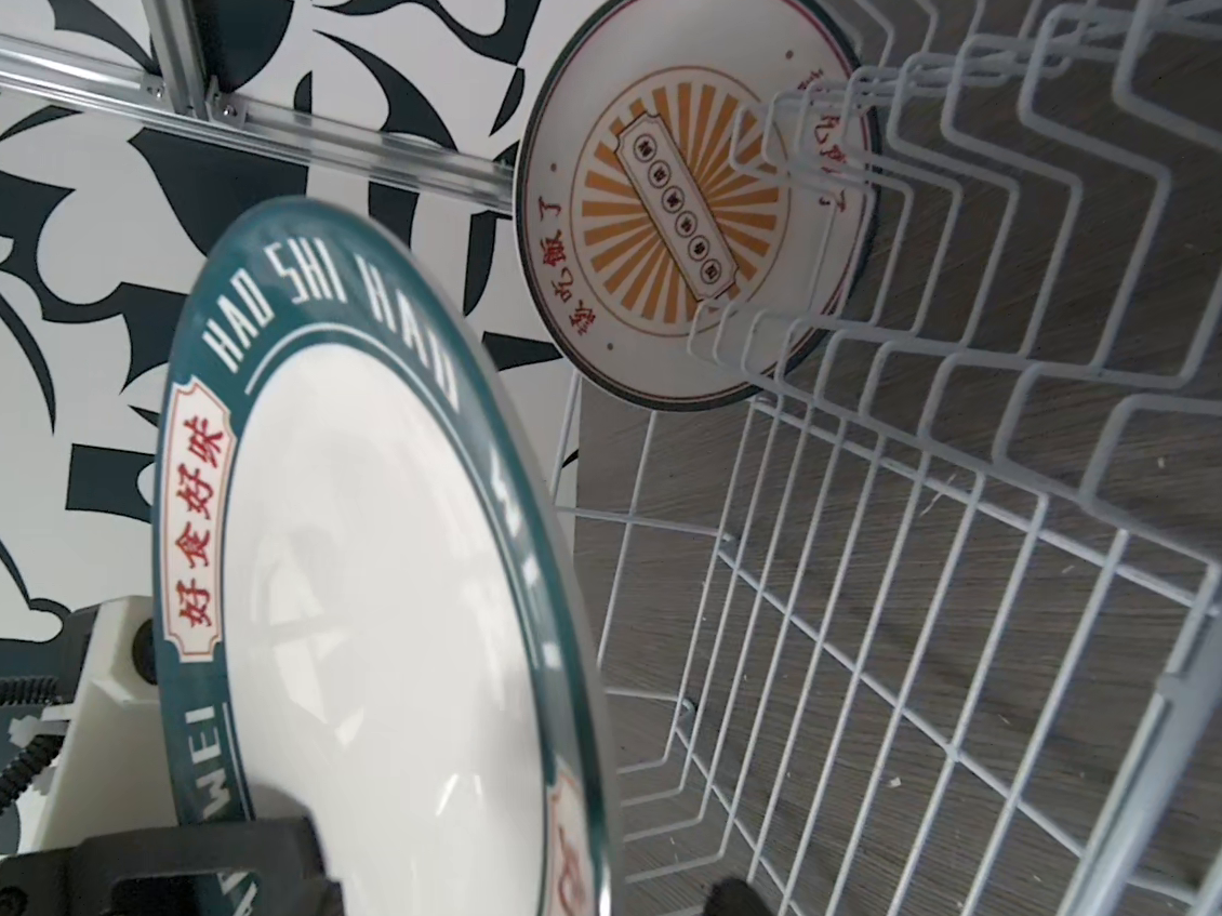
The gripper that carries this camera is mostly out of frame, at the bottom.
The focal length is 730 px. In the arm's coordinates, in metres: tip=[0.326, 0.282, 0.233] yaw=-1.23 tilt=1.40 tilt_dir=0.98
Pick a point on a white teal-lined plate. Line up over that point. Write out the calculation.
White teal-lined plate: at (382, 694)
Going straight down, the gripper lands at: (550, 912)
Offset right in the picture: about -0.040 m
Offset up in the picture: about 0.032 m
Picture right, in the arm's axes = (cos(yaw), sin(yaw)) = (cos(-1.23), sin(-1.23)) = (0.334, -0.942)
Picture up, in the arm's axes = (-sin(yaw), cos(yaw)) = (0.942, 0.334)
Move = offset right * picture right + offset up * picture up = -0.040 * (0.334, -0.942) + 0.032 * (0.942, 0.334) = (0.017, 0.048) m
Target = tip + move = (0.326, 0.282) + (0.017, 0.048) = (0.343, 0.330) m
Length of the move = sqrt(0.017^2 + 0.048^2) = 0.051 m
Already lined up (within 0.02 m)? 0.051 >= 0.02, so no
